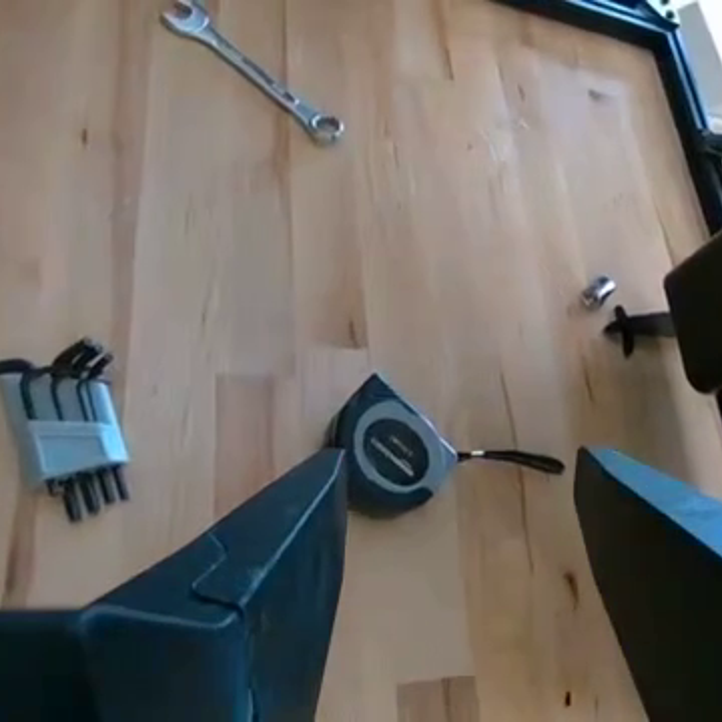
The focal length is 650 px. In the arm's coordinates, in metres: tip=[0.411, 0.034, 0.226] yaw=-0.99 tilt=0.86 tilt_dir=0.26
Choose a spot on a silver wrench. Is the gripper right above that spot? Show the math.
Silver wrench: at (199, 31)
Spot straight below the gripper: (256, 600)
Offset right in the picture: about -0.076 m
Offset up in the picture: about 0.349 m
Picture right, in the arm's axes = (cos(yaw), sin(yaw)) = (cos(-0.99), sin(-0.99)) = (0.549, -0.836)
Picture up, in the arm's axes = (-sin(yaw), cos(yaw)) = (0.836, 0.549)
Move = offset right * picture right + offset up * picture up = -0.076 * (0.549, -0.836) + 0.349 * (0.836, 0.549) = (0.250, 0.255) m
Target = tip + move = (0.411, 0.034) + (0.250, 0.255) = (0.661, 0.289) m
Distance to move = sqrt(0.250^2 + 0.255^2) = 0.357 m
Lined up (within 0.02 m)? 0.357 >= 0.02, so no
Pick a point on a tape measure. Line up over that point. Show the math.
Tape measure: at (404, 460)
Spot straight below the gripper: (256, 600)
Offset right in the picture: about 0.062 m
Offset up in the picture: about 0.067 m
Picture right, in the arm's axes = (cos(yaw), sin(yaw)) = (cos(-0.99), sin(-0.99)) = (0.549, -0.836)
Picture up, in the arm's axes = (-sin(yaw), cos(yaw)) = (0.836, 0.549)
Move = offset right * picture right + offset up * picture up = 0.062 * (0.549, -0.836) + 0.067 * (0.836, 0.549) = (0.090, -0.015) m
Target = tip + move = (0.411, 0.034) + (0.090, -0.015) = (0.501, 0.019) m
Distance to move = sqrt(0.090^2 + (-0.015)^2) = 0.091 m
Lined up to begin with (within 0.02 m)? 0.091 >= 0.02, so no
